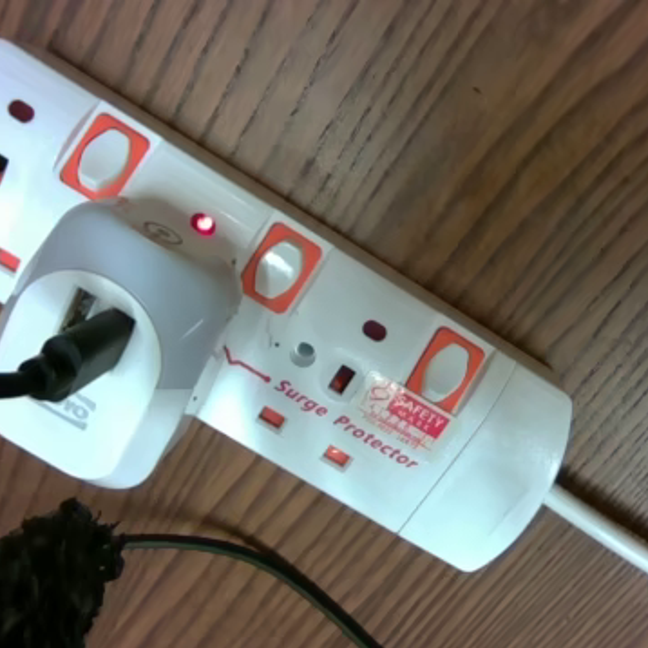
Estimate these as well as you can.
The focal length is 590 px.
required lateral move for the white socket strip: Left
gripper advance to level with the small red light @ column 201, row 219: 0.082 m
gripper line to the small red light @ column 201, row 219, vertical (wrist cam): Up: 0.031 m
